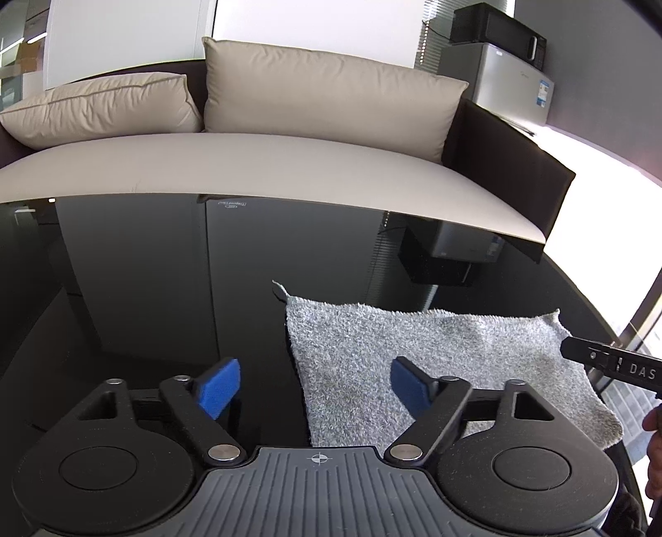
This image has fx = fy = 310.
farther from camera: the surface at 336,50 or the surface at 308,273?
the surface at 336,50
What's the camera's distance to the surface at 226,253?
29 centimetres
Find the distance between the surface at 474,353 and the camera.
21 centimetres
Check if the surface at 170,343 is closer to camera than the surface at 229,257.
yes
